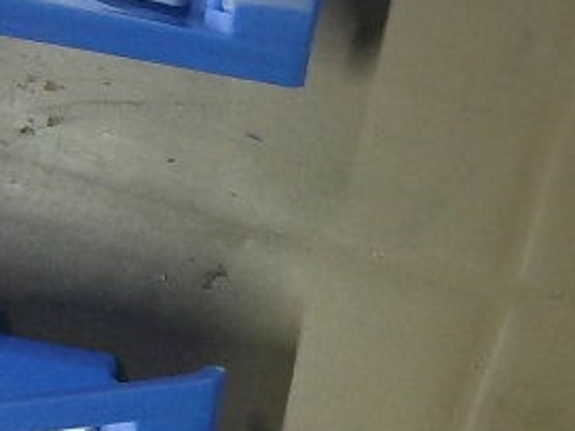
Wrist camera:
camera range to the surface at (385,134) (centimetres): 39.2
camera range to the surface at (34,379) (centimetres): 38.1
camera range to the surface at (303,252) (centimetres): 40.6
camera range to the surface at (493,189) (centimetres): 38.8
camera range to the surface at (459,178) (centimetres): 39.0
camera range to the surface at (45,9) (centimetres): 29.7
